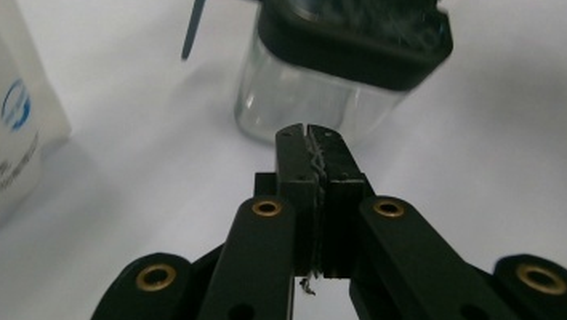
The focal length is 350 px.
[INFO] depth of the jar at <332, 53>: 12 cm
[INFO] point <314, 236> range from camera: 8 cm
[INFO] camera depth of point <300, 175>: 8 cm
